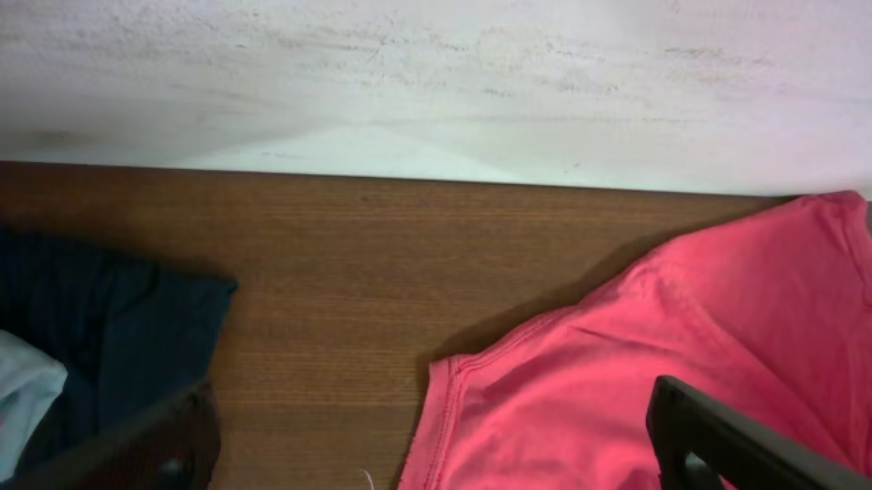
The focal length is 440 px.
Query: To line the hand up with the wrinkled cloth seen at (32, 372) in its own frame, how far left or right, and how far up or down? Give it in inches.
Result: left by 7.1, down by 2.6
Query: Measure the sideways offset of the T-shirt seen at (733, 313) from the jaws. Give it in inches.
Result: right by 8.4
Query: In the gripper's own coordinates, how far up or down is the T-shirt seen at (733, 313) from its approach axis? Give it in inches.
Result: down by 4.3
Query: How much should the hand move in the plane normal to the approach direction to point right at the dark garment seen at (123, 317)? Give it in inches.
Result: left by 6.1, down by 2.2
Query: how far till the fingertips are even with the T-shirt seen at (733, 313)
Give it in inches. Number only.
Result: 7.5
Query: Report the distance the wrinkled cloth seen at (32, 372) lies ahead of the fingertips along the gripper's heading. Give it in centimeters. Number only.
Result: 8.0
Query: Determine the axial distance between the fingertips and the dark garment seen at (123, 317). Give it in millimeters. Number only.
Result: 109
